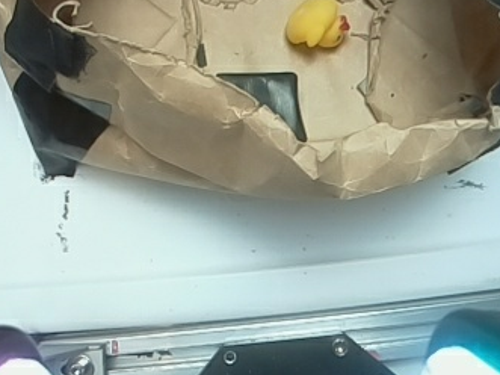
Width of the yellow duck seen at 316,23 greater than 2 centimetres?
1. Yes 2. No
1. Yes
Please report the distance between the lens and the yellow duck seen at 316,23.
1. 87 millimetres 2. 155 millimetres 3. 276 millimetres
3. 276 millimetres
